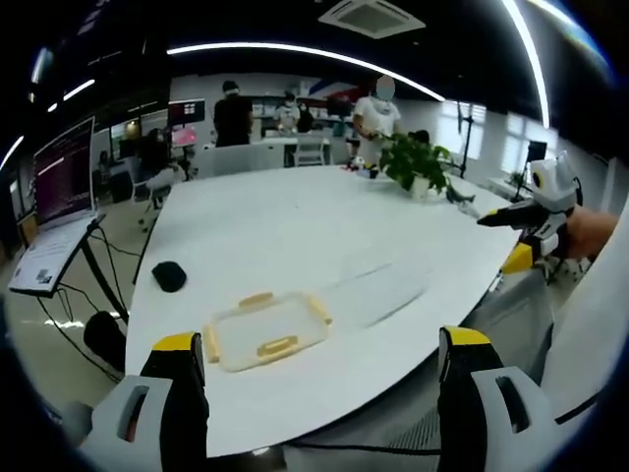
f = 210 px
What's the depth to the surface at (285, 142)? Maybe 2.797 metres.
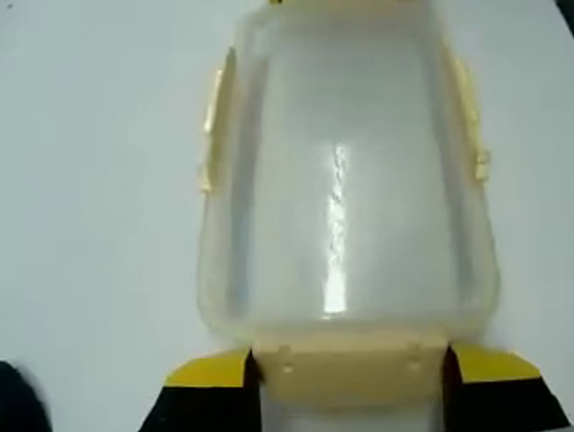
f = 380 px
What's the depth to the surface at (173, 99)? Maybe 0.219 metres.
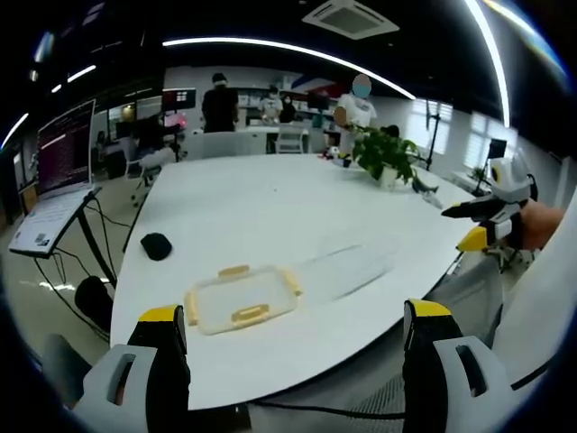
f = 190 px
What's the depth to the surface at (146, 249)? Maybe 0.335 metres.
